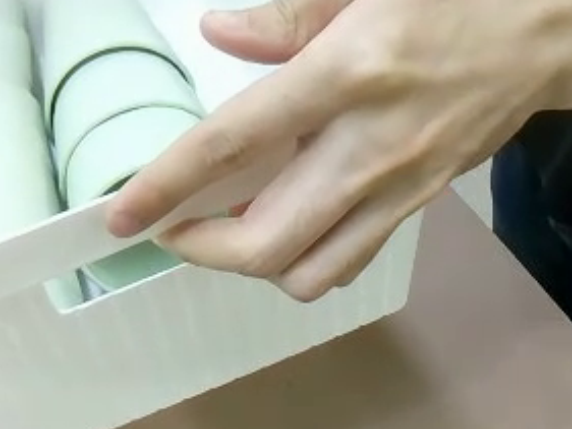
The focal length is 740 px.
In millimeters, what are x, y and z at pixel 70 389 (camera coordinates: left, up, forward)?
(95, -76, 304)

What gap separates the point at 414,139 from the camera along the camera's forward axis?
8.55 inches

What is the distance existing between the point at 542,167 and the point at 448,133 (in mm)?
452

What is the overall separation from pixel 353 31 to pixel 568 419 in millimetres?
367

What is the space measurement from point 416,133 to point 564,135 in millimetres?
421

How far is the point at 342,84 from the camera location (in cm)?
20.6

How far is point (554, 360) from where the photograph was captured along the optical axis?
1.629 feet

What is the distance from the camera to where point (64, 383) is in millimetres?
300

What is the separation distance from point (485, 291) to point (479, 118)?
0.341 m

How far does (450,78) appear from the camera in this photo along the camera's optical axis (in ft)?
0.701

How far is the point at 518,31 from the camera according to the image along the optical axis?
0.710 feet

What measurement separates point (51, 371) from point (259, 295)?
95 millimetres

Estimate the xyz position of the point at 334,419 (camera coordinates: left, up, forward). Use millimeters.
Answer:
(-33, -139, 477)

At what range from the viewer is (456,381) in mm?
492

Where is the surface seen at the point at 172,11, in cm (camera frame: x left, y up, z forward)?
(8.6, 15.5, 53.4)

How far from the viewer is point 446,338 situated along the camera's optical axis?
51.6cm

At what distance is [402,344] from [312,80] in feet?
1.128

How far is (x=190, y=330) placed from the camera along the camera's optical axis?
311 mm
